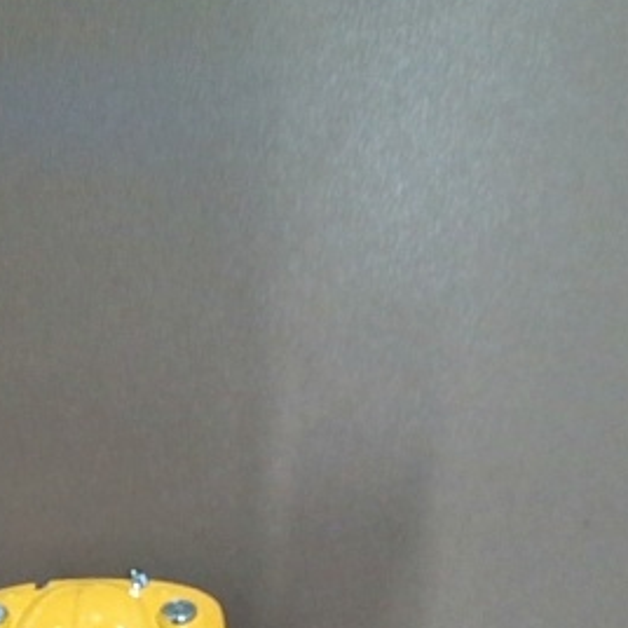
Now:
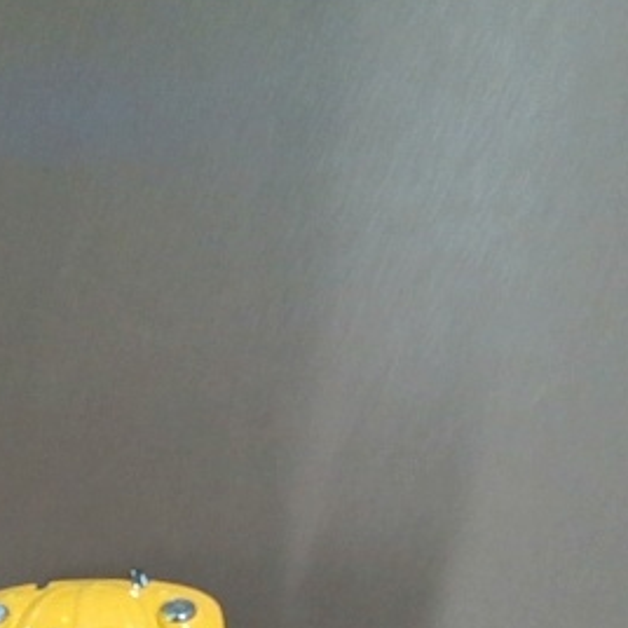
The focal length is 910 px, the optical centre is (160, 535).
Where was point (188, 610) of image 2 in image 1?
moved
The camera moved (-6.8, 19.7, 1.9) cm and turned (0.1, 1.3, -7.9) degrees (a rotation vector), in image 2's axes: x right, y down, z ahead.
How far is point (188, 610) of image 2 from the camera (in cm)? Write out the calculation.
Same point in image 1: it moved, so can't triangulate
Depth by eye ≈ 14.7 cm
